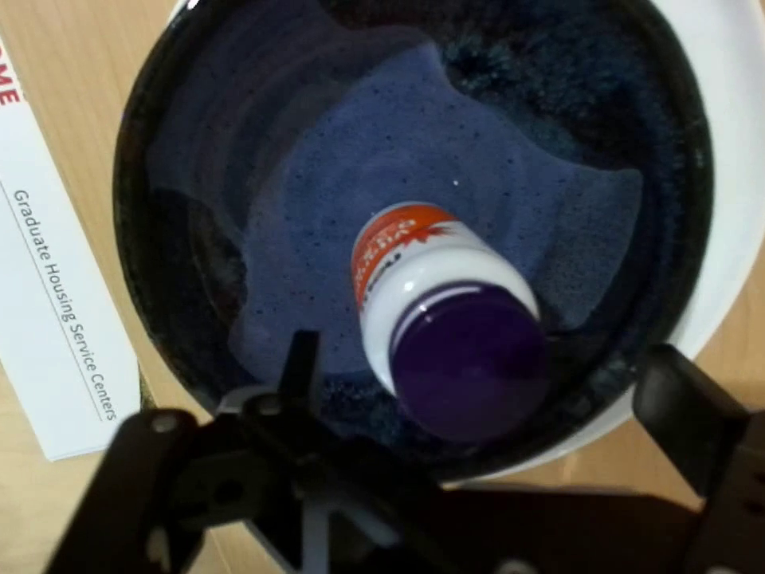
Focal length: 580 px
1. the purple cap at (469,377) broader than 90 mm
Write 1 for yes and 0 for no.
0
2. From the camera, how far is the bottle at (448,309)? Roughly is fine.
147 mm.
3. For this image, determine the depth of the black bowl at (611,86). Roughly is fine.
207 mm.
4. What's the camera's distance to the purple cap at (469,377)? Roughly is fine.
151 mm.
